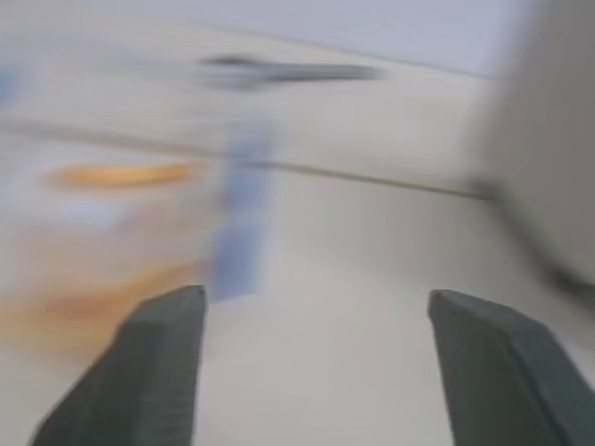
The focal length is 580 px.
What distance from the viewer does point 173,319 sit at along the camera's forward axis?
8.0 cm

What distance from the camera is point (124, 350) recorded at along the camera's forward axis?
72mm

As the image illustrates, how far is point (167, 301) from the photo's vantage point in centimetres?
8.8

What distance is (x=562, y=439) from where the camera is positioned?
0.198ft

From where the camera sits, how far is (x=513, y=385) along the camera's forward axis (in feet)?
0.224

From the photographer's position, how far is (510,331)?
0.246 ft

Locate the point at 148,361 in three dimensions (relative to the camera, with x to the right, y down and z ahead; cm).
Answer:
(-1.8, 1.7, 7.0)

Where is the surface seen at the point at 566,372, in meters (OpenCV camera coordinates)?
(0.032, 0.018, 0.068)

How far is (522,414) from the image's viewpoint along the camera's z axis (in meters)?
0.066

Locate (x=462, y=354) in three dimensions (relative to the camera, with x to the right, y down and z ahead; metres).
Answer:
(0.025, 0.020, 0.085)

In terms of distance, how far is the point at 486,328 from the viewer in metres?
0.078

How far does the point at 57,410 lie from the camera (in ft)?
0.216
